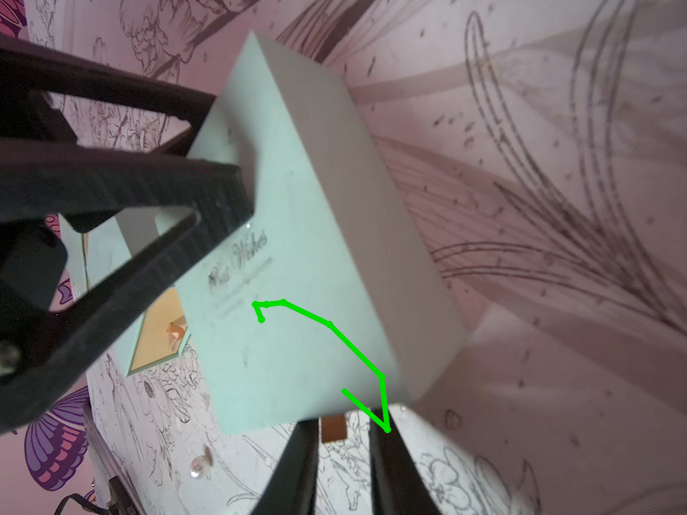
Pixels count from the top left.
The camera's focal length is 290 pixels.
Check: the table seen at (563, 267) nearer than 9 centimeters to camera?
yes

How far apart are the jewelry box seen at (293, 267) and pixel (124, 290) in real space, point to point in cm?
4.4 centimeters

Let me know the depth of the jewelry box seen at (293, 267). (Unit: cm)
7.5 centimeters

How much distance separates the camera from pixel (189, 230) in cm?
7.7 centimeters

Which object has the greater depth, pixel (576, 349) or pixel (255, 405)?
pixel (255, 405)

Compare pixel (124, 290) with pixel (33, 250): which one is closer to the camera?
pixel (124, 290)

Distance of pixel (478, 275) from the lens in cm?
8.1 centimeters

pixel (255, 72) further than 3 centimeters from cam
yes

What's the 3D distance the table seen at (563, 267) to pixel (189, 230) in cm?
9.3 centimeters

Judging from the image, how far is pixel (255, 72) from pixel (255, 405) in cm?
9.3 centimeters

